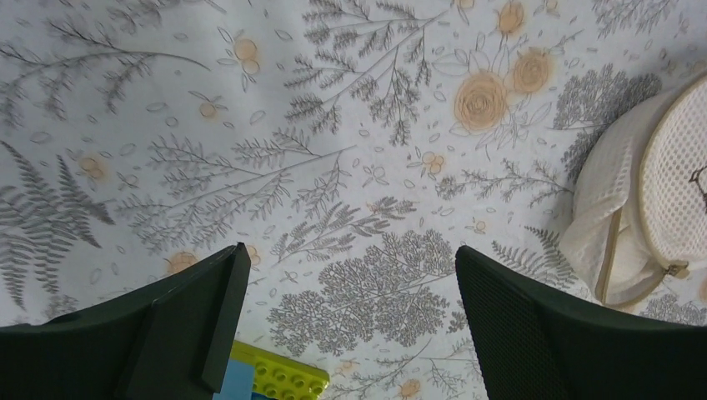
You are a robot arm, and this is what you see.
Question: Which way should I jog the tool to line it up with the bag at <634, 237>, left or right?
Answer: right

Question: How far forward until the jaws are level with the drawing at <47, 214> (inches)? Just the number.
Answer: 2.1

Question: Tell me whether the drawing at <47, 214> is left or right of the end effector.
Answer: left

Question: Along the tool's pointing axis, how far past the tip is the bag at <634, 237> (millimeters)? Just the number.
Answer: 70

